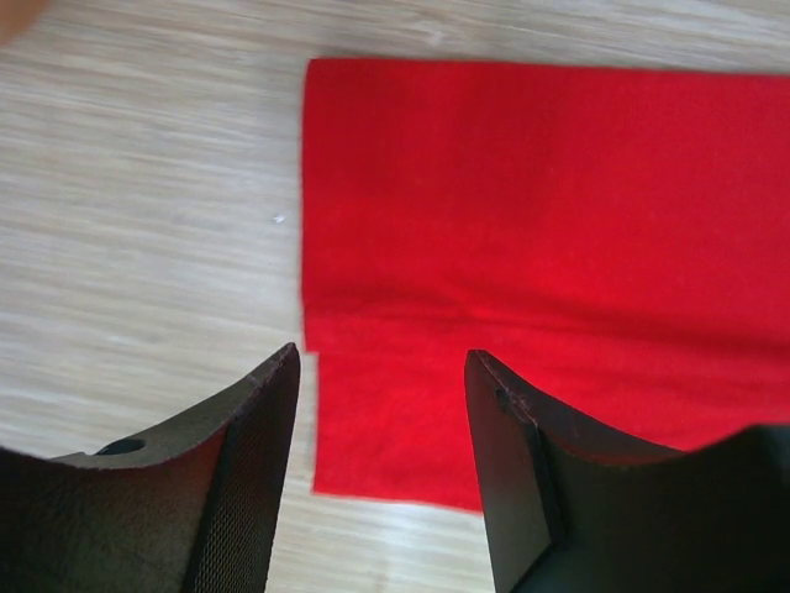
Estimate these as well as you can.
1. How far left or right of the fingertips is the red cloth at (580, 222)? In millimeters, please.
Right 80 millimeters.
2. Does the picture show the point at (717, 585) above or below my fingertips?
Below.
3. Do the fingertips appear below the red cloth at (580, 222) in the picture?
Yes.
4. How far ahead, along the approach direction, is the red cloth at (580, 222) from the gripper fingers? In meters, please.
0.069 meters.
